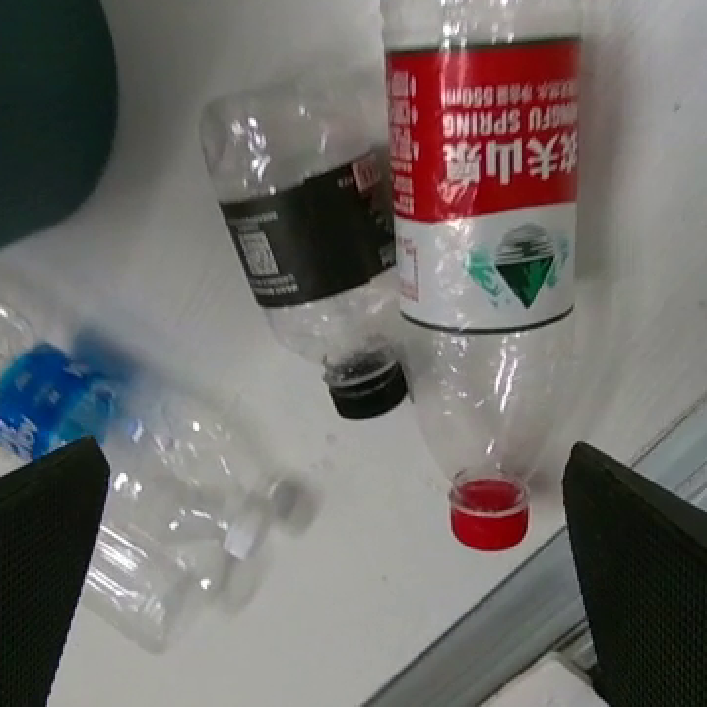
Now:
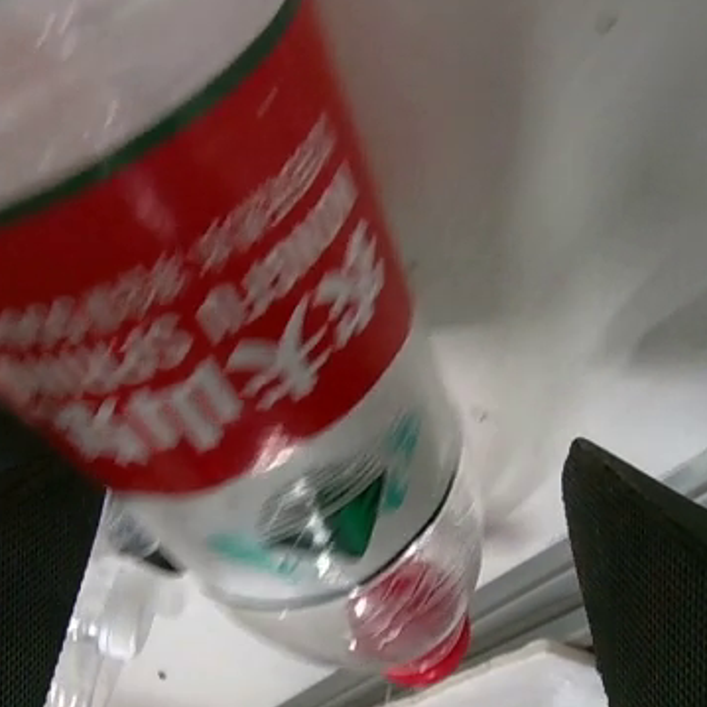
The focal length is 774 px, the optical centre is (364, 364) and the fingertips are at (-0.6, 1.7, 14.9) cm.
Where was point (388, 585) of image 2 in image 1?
[530, 343]
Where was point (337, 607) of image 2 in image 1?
[502, 340]
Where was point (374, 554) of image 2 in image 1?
[533, 311]
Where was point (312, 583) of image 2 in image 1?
[501, 312]
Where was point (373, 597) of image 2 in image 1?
[518, 349]
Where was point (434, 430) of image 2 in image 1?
[570, 268]
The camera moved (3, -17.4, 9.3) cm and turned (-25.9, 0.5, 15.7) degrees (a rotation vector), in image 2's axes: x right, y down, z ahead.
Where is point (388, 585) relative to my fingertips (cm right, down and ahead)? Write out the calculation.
Match in image 1: (530, 343)
Lens distortion: small
Corrected for the turn = (530, 343) rotated by (25.9, -0.5, -15.7) degrees = (479, -86)
Disparity in y = -86 - 585 = -671 px
Pixels from centre = -86 - 364 = -450 px
Depth = (focal length * move down - pixels from centre * move ahead) / disparity = (774 * (-17.4) - (-450) * 9.3) / (-671) = (-13467.6 - (-4185)) / (-671) = -9282.6 / (-671) = 13.8 cm
Right of the camera = (x - centre x) * depth / focal length = (388 - 364) * 13.8 / 774 = 0.4 cm
Down from the camera = (y - centre y) * depth / focal length = (585 - 364) * 13.8 / 774 = 3.9 cm
Offset = (right, down, depth) - fingertips = (0.4, 3.9, 13.8) - (-0.6, 1.7, 14.9) = (1.0, 2.2, -1.1) cm
Between the fingers? yes
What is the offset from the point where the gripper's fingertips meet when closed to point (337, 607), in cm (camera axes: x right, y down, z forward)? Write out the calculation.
Match in image 1: (502, 340)
Lens distortion: small
Corrected for the turn = (502, 340) rotated by (25.9, -0.5, -15.7) degrees = (448, -80)
Disparity in y = -80 - 607 = -687 px
Pixels from centre = -80 - 364 = -444 px
Depth = (focal length * move down - pixels from centre * move ahead) / disparity = (774 * (-17.4) - (-444) * 9.3) / (-687) = (-13467.6 - (-4129.2)) / (-687) = -9338.4 / (-687) = 13.6 cm
Right of the camera = (x - centre x) * depth / focal length = (337 - 364) * 13.6 / 774 = -0.5 cm
Down from the camera = (y - centre y) * depth / focal length = (607 - 364) * 13.6 / 774 = 4.3 cm
Offset = (right, down, depth) - fingertips = (-0.5, 4.3, 13.6) - (-0.6, 1.7, 14.9) = (0.1, 2.6, -1.3) cm
Between the fingers? maybe
